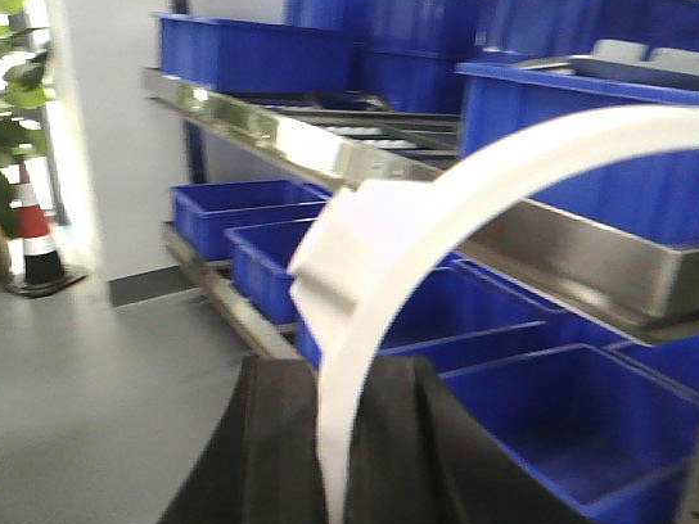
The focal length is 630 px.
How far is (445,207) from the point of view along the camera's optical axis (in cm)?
8.7

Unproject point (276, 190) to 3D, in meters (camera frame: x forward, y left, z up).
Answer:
(2.418, 0.277, 0.270)

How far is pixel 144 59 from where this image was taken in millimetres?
2181

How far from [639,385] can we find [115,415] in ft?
4.79

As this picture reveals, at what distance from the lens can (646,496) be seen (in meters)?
0.98

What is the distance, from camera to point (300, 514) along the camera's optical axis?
7.7 centimetres

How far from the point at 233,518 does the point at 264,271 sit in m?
1.61

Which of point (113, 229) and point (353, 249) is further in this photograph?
point (113, 229)

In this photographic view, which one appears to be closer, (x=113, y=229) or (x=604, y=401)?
(x=604, y=401)

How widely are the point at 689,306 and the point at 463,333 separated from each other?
1.02 meters

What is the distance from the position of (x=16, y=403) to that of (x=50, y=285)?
2.681 ft

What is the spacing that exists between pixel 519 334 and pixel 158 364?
1.29m

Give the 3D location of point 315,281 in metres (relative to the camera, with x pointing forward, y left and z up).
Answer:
(0.099, 0.005, -0.003)

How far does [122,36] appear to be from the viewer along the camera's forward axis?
2120 mm

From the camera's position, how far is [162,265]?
253.0 cm

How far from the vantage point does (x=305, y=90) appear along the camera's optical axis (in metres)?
1.75

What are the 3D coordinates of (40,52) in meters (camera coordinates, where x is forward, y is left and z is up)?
(2.336, 1.145, 0.780)

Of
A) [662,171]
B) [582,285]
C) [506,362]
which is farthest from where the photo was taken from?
[506,362]

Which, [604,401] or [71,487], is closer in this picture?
[604,401]

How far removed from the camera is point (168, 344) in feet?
7.57

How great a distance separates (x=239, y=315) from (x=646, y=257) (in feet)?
3.77

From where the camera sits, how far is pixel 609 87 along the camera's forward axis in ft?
2.35

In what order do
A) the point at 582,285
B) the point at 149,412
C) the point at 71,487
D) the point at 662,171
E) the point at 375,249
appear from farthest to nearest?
the point at 149,412, the point at 71,487, the point at 582,285, the point at 662,171, the point at 375,249
